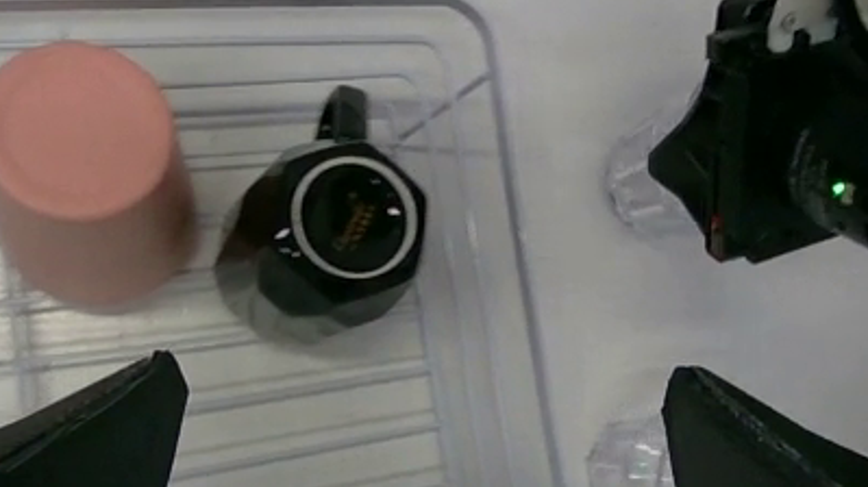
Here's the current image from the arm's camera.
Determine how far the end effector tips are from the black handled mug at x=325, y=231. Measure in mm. 175 mm
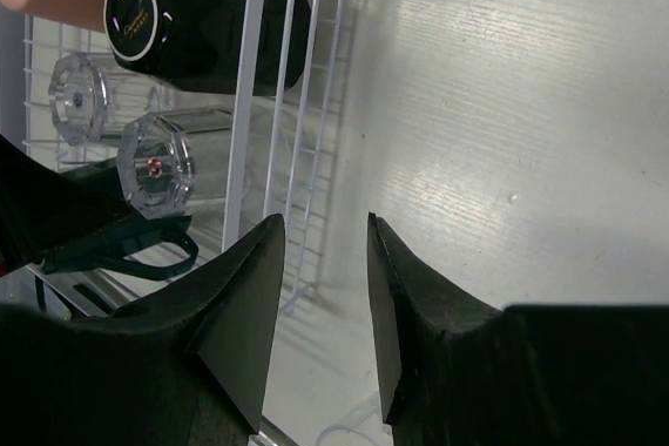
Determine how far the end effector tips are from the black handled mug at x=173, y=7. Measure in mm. 154 mm
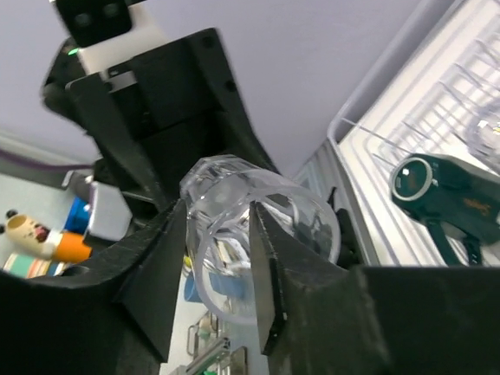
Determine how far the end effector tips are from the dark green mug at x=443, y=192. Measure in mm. 274 mm
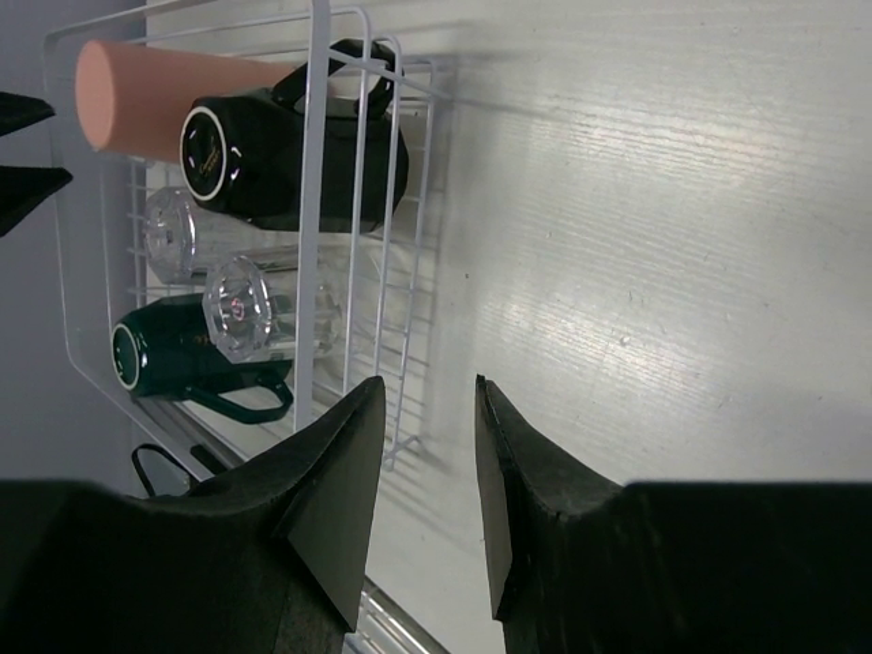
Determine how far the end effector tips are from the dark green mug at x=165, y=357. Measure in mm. 280 mm
